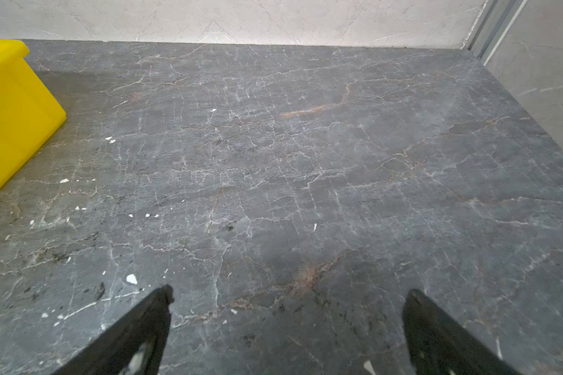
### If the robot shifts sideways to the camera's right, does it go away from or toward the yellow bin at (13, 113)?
Away from.

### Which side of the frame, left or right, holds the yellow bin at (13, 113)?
Left.

